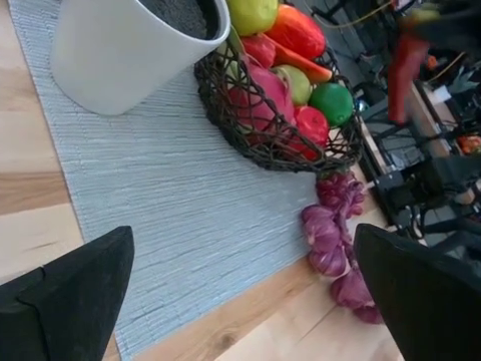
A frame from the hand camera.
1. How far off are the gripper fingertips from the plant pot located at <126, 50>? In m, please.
0.195m
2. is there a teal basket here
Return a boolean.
false
